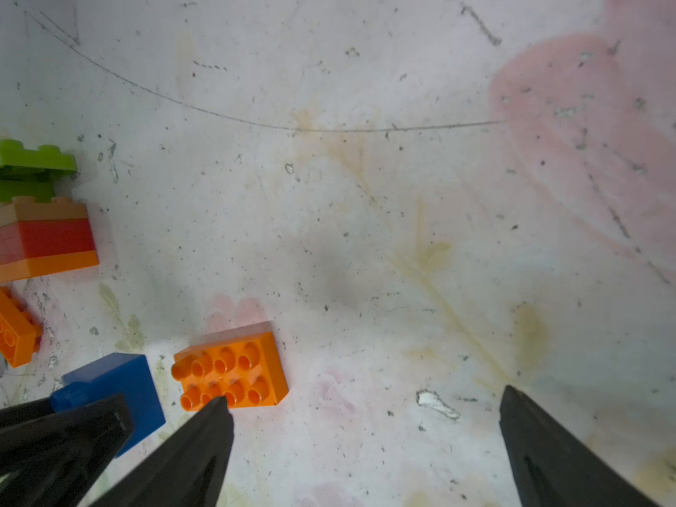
In a frame centered on the orange brick at (231,368) with image x pointing right, is the x coordinate of the small blue lego brick at (119,372) positive or negative?

negative

If the two objects switched spots, which would shift right in the camera's view, the orange brick at (231,368) or the small blue lego brick at (119,372)?

the small blue lego brick

